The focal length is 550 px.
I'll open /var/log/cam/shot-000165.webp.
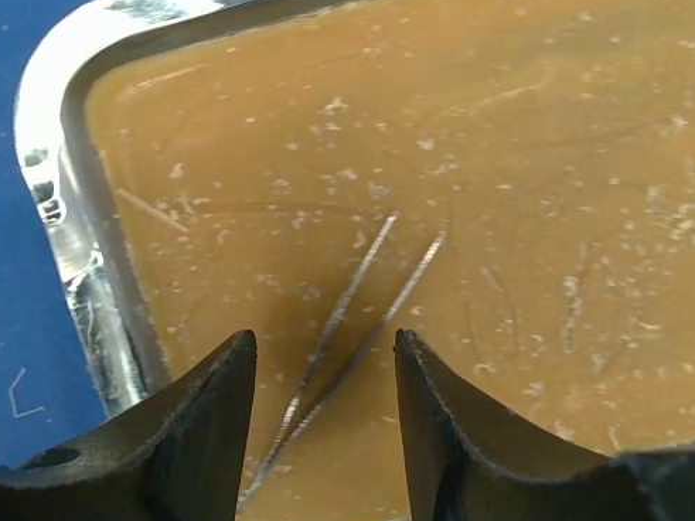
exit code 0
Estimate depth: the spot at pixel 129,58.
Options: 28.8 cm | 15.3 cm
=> 15.3 cm
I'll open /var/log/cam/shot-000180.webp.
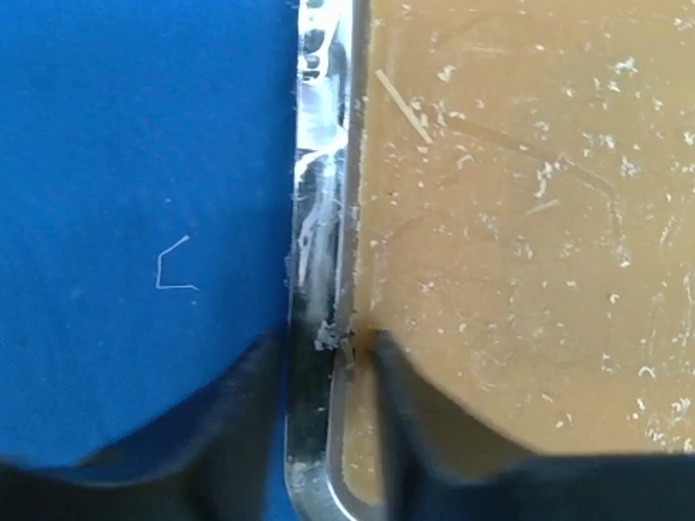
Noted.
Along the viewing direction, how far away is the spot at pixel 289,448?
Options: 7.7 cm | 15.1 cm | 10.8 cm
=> 15.1 cm
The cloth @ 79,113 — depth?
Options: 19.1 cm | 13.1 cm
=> 13.1 cm
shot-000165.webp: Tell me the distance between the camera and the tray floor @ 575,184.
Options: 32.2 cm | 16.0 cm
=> 16.0 cm
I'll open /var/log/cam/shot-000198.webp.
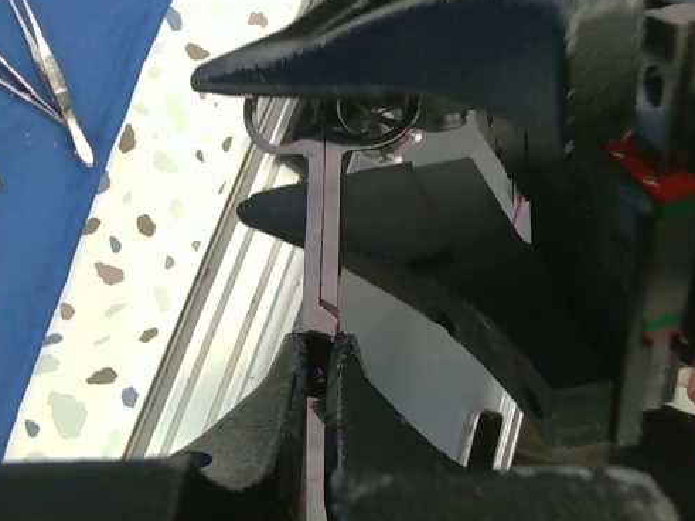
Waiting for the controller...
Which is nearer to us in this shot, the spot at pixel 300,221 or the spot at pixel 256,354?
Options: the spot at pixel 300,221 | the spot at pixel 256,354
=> the spot at pixel 300,221
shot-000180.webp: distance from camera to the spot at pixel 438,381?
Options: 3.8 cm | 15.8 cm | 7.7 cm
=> 15.8 cm
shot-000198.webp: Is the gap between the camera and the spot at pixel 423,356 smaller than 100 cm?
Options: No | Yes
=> Yes
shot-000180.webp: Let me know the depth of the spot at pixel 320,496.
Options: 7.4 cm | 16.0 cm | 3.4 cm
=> 16.0 cm
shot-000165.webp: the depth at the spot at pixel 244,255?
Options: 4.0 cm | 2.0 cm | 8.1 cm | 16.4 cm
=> 16.4 cm
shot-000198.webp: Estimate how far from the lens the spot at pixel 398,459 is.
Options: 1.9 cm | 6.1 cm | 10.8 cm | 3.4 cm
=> 3.4 cm
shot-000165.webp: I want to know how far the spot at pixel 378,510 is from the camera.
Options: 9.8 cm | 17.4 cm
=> 17.4 cm
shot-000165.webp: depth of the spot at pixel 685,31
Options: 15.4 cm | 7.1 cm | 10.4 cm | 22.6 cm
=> 15.4 cm
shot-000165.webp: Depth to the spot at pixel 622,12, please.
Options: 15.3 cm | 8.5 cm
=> 15.3 cm
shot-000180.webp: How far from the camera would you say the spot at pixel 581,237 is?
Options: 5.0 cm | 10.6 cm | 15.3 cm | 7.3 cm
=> 15.3 cm
